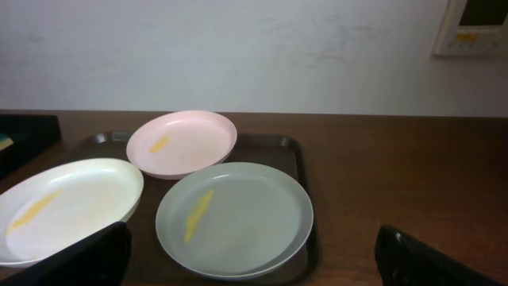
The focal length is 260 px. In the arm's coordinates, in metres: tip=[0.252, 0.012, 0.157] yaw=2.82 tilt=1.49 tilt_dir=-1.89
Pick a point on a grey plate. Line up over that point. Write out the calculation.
Grey plate: pixel (234, 220)
Where the gripper would land: below the picture
Error right in the picture ≈ -0.026 m
Error up in the picture ≈ 0.167 m
Picture right, in the arm's axes = (cos(yaw), sin(yaw)) = (cos(2.82), sin(2.82)) = (-0.949, 0.316)
Picture up, in the arm's axes = (-sin(yaw), cos(yaw)) = (-0.316, -0.949)
Move = error right * picture right + error up * picture up = -0.026 * (-0.949, 0.316) + 0.167 * (-0.316, -0.949) = (-0.028, -0.167) m
Target = tip + move = (0.252, 0.012) + (-0.028, -0.167) = (0.224, -0.155) m
Length of the move = sqrt((-0.028)^2 + (-0.167)^2) = 0.169 m
Lined up already (within 0.02 m)? 0.169 >= 0.02, so no
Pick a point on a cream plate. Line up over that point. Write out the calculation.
Cream plate: pixel (60, 208)
Where the gripper would land: below the picture
Error right in the picture ≈ -0.264 m
Error up in the picture ≈ 0.189 m
Picture right, in the arm's axes = (cos(yaw), sin(yaw)) = (cos(2.82), sin(2.82)) = (-0.949, 0.316)
Picture up, in the arm's axes = (-sin(yaw), cos(yaw)) = (-0.316, -0.949)
Move = error right * picture right + error up * picture up = -0.264 * (-0.949, 0.316) + 0.189 * (-0.316, -0.949) = (0.191, -0.263) m
Target = tip + move = (0.252, 0.012) + (0.191, -0.263) = (0.443, -0.251) m
Length of the move = sqrt(0.191^2 + (-0.263)^2) = 0.325 m
Lined up already (within 0.02 m)? 0.325 >= 0.02, so no
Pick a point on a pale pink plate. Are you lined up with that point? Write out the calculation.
Pale pink plate: pixel (182, 142)
Where the gripper would land: below the picture
Error right in the picture ≈ -0.136 m
Error up in the picture ≈ 0.347 m
Picture right, in the arm's axes = (cos(yaw), sin(yaw)) = (cos(2.82), sin(2.82)) = (-0.949, 0.316)
Picture up, in the arm's axes = (-sin(yaw), cos(yaw)) = (-0.316, -0.949)
Move = error right * picture right + error up * picture up = -0.136 * (-0.949, 0.316) + 0.347 * (-0.316, -0.949) = (0.019, -0.372) m
Target = tip + move = (0.252, 0.012) + (0.019, -0.372) = (0.271, -0.360) m
Length of the move = sqrt(0.019^2 + (-0.372)^2) = 0.372 m
Lined up (within 0.02 m)? 0.372 >= 0.02, so no
